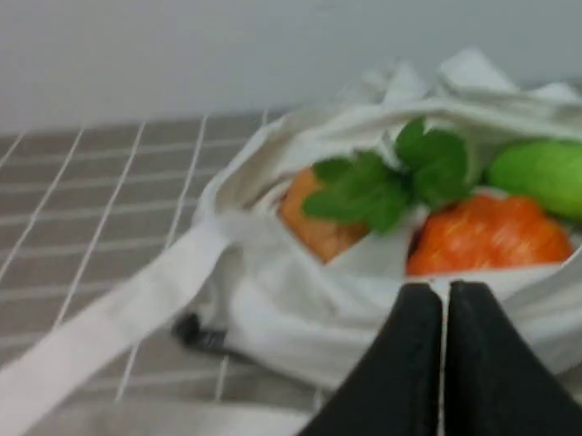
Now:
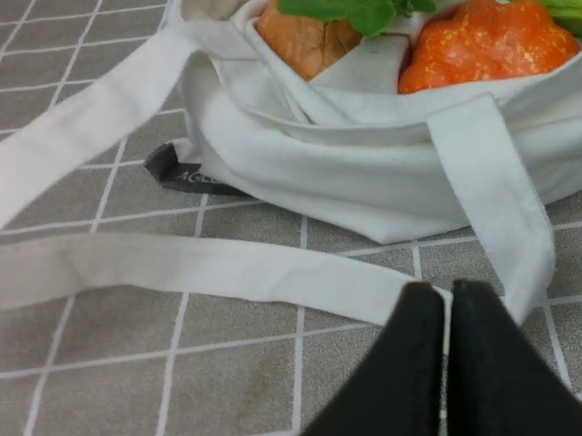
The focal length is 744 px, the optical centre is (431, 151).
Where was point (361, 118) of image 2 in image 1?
[374, 302]
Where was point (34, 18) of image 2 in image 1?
[64, 185]
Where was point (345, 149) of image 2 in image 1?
[361, 335]
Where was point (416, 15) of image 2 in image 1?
[421, 206]
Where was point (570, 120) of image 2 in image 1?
[564, 309]
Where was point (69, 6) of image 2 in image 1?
[97, 173]
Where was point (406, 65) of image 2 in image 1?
[413, 250]
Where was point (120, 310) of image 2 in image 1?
out of view
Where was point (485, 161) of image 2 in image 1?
hidden
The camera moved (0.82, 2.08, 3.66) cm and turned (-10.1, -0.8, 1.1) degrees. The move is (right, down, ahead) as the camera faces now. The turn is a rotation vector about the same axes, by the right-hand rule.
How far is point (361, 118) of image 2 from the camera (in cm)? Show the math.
Match in image 1: (374, 302)
Lens distortion: small
With the camera's turn undone = (374, 302) rotated by (10.1, 0.8, -1.1) degrees = (387, 170)
Shift in y = 170 - 118 = 52 px
Pixels from centre = 170 - 151 = 19 px
Depth = (focal length * move down - pixels from centre * move ahead) / shift = (744 * 2.08 - 19 * 3.66) / 52 = (1547.52 - 69.54) / 52 = 1477.98 / 52 = 28.4 cm
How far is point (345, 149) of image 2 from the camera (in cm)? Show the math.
Match in image 1: (361, 335)
Lens distortion: small
With the camera's turn undone = (361, 335) rotated by (10.1, 0.8, -1.1) degrees = (375, 201)
Shift in y = 201 - 149 = 52 px
Pixels from centre = 201 - 151 = 50 px
Depth = (focal length * move down - pixels from centre * move ahead) / shift = (744 * 2.08 - 50 * 3.66) / 52 = (1547.52 - 183) / 52 = 1364.52 / 52 = 26.2 cm
